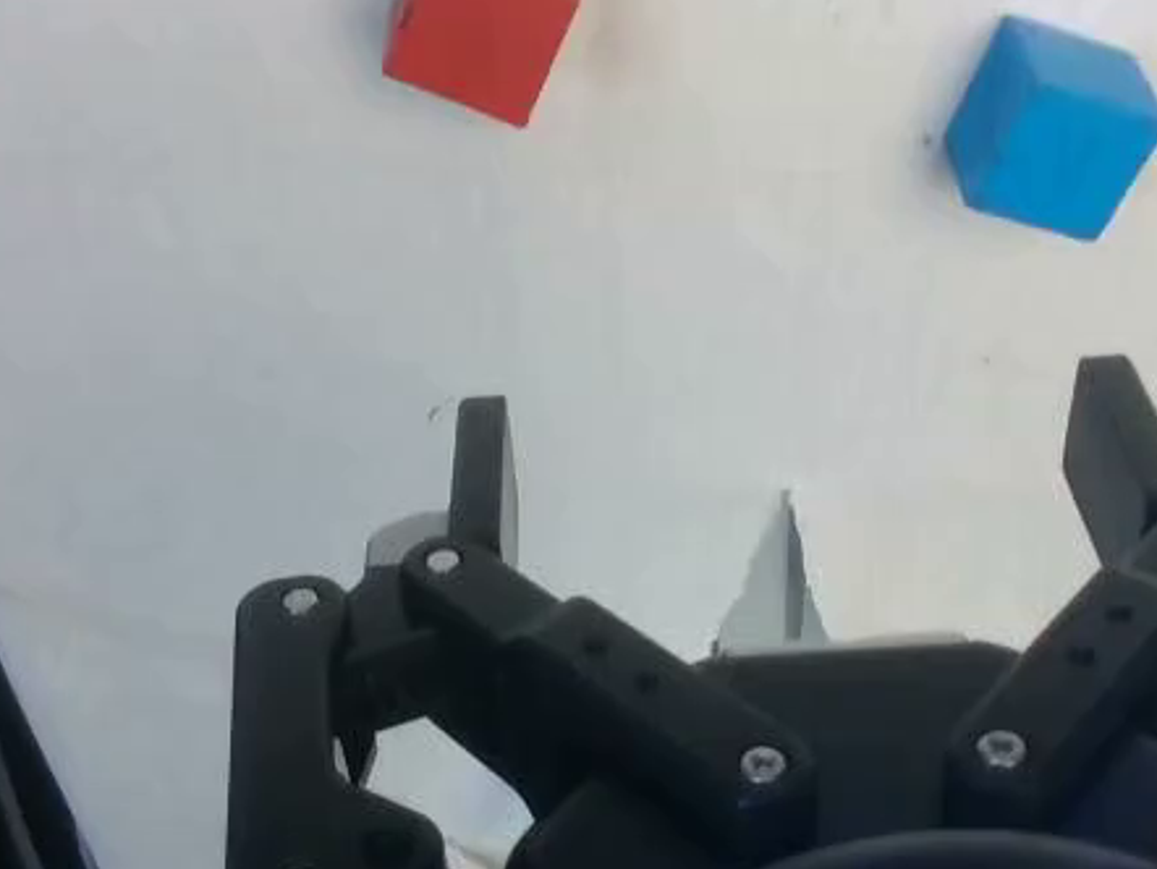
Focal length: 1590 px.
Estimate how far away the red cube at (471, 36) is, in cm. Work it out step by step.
True size ≈ 5.3 cm
Opposite edges: (390, 20), (559, 54)
Size in the image = √((559 - 390)² + (54 - 20)²) = 172 px
Distance = focal length × true size / size in the image = 1590 × 5.3 / 172 = 49.0 cm
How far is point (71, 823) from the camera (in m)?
0.908
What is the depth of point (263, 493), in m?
0.696
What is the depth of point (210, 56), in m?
0.552
